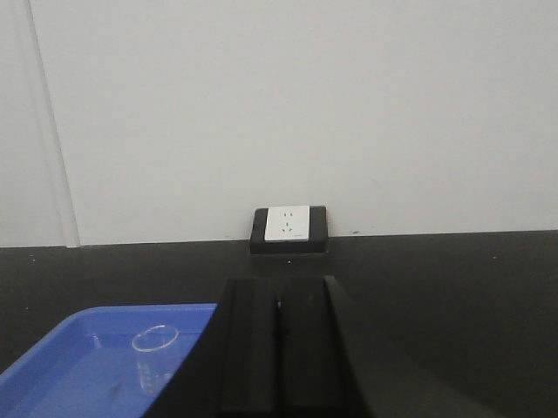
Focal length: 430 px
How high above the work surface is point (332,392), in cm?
24.8 cm
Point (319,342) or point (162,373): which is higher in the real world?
Point (319,342)
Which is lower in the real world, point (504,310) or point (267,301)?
Point (504,310)
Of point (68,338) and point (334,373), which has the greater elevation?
Point (334,373)
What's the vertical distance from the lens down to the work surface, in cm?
29.9 cm
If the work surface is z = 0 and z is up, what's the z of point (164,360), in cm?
4.4 cm
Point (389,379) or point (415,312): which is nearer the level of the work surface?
Point (415,312)
